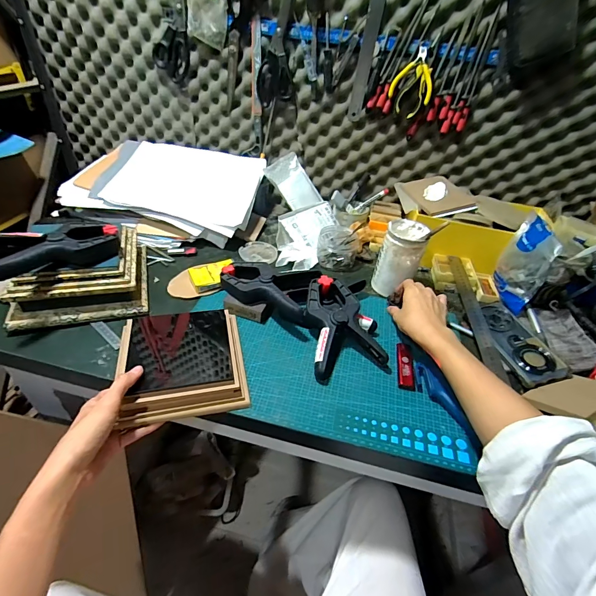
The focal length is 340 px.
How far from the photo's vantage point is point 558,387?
0.498m

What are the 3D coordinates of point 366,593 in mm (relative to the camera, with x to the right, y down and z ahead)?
(96, 414, 479)

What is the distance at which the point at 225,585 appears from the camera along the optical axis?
89.2 cm

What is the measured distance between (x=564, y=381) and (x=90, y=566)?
1044mm

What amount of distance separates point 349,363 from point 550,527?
0.939 ft

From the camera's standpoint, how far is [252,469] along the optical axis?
1102mm

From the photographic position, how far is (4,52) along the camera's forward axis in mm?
745

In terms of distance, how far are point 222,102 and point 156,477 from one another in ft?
3.278

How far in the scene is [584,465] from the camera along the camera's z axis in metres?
0.281

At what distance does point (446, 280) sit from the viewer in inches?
26.31

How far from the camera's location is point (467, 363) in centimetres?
40.8

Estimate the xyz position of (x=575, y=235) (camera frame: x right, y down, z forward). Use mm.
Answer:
(520, -116, 642)

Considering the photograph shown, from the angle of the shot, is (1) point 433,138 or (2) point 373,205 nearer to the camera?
(1) point 433,138

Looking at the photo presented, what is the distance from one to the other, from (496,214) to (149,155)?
0.759 m

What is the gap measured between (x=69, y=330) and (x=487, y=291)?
75.2 cm

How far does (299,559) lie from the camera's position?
711 millimetres

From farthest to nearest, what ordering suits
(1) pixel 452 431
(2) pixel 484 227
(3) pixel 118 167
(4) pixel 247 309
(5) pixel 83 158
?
(5) pixel 83 158
(3) pixel 118 167
(2) pixel 484 227
(4) pixel 247 309
(1) pixel 452 431

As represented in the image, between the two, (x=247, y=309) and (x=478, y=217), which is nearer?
(x=247, y=309)

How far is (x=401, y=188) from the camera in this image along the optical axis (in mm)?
751

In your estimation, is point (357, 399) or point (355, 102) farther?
point (355, 102)

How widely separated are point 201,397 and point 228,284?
0.195 metres

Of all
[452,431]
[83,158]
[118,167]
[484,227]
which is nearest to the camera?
[452,431]

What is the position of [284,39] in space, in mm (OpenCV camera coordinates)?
(-26, -505, 669)
